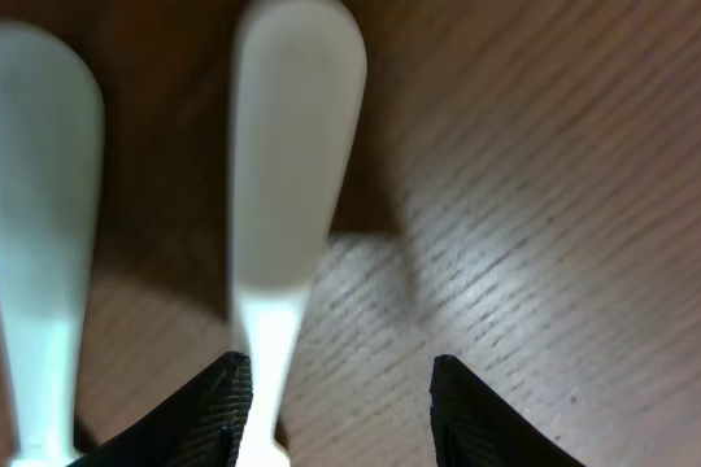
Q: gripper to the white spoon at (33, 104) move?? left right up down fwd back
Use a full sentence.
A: The move that takes the tool tip to the white spoon at (33, 104), in its own frame, is 2.3in to the left, 2.4in up and 0.4in forward.
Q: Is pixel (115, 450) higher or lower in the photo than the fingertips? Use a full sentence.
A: Pixel (115, 450) is lower in the photo.
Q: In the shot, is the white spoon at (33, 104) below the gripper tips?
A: No.
